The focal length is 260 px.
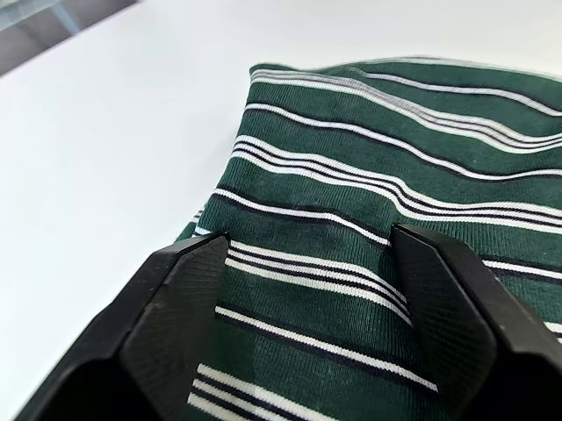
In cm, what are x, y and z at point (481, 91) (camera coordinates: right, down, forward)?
(9.7, -6.8, 13.5)

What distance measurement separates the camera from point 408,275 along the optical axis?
0.281 feet

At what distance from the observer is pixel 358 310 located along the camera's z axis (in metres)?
0.085

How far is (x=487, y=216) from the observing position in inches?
3.96

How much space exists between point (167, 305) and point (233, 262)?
0.040 m

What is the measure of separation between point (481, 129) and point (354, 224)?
86 mm

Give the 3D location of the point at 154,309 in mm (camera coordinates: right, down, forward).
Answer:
(-29, 18, 56)

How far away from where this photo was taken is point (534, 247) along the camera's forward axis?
9.0 cm

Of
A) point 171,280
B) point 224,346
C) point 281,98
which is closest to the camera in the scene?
point 171,280

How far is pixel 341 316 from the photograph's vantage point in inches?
3.40

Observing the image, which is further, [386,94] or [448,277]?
[386,94]

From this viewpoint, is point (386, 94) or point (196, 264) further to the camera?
point (386, 94)

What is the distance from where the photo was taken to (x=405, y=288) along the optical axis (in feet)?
0.285

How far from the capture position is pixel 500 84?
0.136 m

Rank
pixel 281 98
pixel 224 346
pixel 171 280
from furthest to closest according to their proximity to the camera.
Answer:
1. pixel 281 98
2. pixel 224 346
3. pixel 171 280

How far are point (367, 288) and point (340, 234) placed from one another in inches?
0.82

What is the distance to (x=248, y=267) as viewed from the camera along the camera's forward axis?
0.318ft

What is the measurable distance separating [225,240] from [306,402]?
58 mm

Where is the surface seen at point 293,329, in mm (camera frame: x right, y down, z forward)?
(1, 34, 85)

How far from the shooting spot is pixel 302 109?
0.122 metres

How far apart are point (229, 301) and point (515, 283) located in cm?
9.3

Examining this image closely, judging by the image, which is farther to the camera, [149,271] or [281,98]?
[281,98]

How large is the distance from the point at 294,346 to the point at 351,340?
0.018 metres
